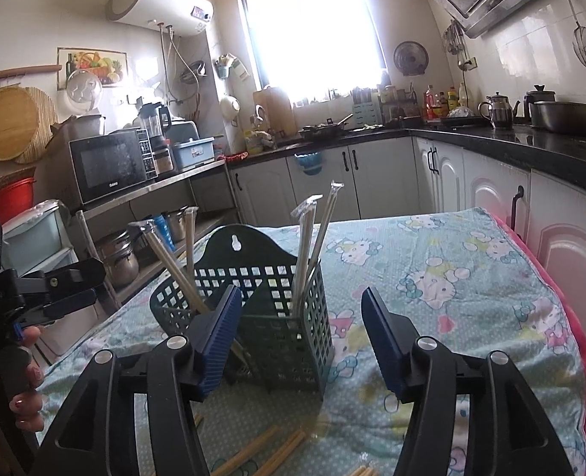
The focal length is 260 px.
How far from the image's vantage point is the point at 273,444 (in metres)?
0.181

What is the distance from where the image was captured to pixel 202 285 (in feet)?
0.983

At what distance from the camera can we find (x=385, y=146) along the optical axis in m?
1.454

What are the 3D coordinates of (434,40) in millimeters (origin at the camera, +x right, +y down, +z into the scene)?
(1126, -1578, 1422)

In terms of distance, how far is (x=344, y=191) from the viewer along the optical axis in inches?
64.52

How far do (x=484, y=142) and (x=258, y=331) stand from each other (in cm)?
60.8

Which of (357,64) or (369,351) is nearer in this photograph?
(369,351)

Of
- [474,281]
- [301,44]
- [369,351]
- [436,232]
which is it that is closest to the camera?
[369,351]

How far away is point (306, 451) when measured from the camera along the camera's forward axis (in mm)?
169

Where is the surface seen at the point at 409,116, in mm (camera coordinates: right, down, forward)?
(867, -900, 1660)

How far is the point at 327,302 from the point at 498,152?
0.479 metres

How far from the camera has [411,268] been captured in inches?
15.32

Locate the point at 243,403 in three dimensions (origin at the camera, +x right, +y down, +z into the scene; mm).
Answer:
(-52, 174, 231)

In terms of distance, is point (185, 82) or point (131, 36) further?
point (185, 82)

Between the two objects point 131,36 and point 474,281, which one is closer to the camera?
point 474,281

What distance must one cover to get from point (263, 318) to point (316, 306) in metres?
0.048

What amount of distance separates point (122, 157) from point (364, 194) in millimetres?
1391

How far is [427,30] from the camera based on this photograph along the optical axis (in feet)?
4.594

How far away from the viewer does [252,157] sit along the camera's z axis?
169.3 centimetres

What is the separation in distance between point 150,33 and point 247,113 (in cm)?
114.4

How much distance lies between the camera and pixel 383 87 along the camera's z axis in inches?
68.08

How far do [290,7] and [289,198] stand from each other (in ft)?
6.036

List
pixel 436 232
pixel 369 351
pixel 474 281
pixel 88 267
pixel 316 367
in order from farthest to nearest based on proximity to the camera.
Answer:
pixel 436 232
pixel 474 281
pixel 369 351
pixel 316 367
pixel 88 267
